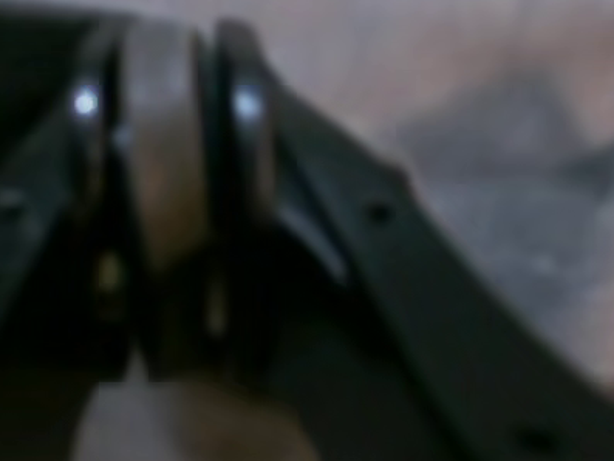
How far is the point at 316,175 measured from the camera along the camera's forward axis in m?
0.087

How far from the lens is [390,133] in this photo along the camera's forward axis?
0.180 meters

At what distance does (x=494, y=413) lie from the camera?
62 millimetres

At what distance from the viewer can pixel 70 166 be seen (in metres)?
0.088

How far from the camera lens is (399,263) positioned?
0.077 metres
